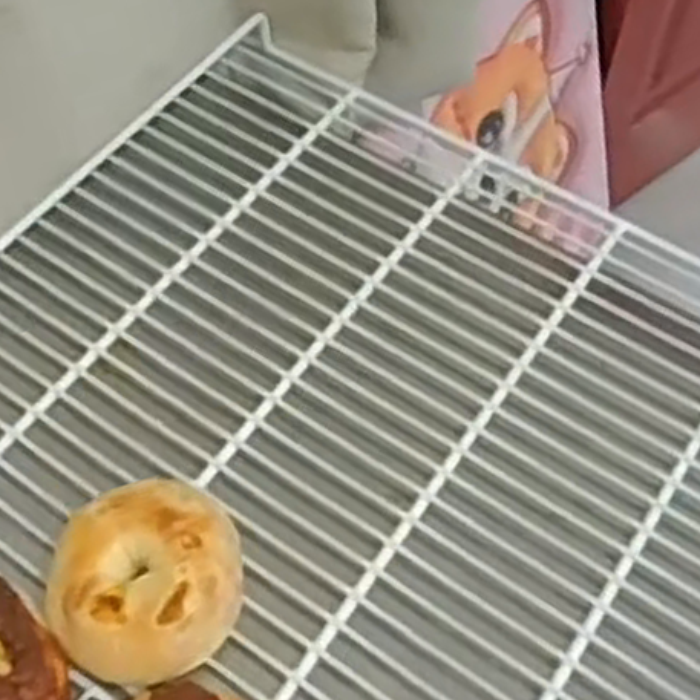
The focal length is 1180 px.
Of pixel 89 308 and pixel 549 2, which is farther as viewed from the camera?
pixel 549 2

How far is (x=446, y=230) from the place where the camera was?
0.863 meters

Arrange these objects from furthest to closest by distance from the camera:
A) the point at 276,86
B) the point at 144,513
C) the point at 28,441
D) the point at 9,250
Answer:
the point at 276,86 → the point at 9,250 → the point at 28,441 → the point at 144,513

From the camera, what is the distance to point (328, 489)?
751 mm

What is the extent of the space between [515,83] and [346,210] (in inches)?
20.69

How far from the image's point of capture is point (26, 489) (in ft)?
2.400

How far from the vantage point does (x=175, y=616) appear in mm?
651

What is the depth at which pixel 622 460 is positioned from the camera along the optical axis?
2.528 ft

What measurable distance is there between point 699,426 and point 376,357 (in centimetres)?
21.1

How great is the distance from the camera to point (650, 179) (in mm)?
2124

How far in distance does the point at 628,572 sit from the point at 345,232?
0.303 metres

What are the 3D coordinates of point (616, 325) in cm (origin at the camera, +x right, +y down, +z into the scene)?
(18.3, -1.8, 82.6)

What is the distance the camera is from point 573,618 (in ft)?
2.331

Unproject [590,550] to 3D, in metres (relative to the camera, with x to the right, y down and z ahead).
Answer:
(0.144, 0.120, 0.737)

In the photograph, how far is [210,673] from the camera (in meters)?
0.680

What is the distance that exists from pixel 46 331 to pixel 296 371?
172mm

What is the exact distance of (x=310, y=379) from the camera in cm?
78.8

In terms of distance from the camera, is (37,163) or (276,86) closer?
(37,163)

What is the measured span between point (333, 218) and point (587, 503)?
0.891ft

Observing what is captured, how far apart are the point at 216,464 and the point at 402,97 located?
41.6cm

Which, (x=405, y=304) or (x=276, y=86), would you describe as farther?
(x=276, y=86)

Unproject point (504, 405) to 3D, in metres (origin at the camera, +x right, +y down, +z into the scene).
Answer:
(0.100, 0.035, 0.785)

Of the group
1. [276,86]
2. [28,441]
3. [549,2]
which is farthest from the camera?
[549,2]
